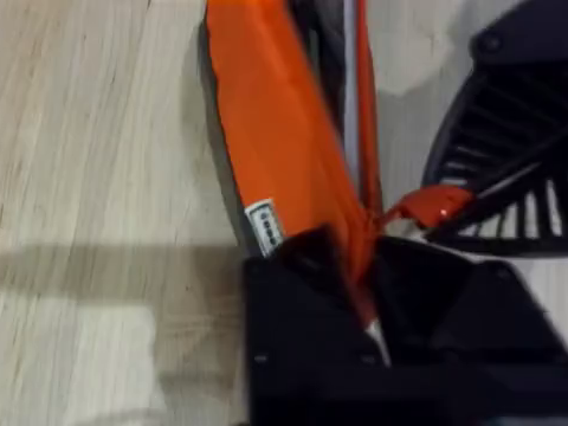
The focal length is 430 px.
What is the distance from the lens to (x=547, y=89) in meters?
0.147

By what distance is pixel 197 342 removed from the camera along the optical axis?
0.252 metres

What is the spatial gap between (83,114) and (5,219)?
0.077 metres

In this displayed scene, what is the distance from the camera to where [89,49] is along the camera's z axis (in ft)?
0.862

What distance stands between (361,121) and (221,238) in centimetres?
11.7

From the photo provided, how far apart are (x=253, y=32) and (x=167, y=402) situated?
0.672 ft

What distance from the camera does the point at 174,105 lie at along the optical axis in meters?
0.273

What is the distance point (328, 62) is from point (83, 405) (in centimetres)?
21.9

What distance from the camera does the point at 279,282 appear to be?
151 millimetres

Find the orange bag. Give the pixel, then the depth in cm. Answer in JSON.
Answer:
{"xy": [278, 130], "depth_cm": 20.7}

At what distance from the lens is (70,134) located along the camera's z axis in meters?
0.250

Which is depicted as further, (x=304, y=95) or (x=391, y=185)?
(x=391, y=185)

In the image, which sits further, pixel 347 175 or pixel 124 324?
pixel 124 324

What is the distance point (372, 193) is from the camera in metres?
0.191

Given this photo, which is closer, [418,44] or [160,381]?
[160,381]

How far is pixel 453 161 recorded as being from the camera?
0.536ft

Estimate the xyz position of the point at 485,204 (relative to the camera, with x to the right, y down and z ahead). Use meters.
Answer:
(0.069, -0.003, 0.156)

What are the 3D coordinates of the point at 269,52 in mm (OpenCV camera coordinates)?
(-7, -75, 204)
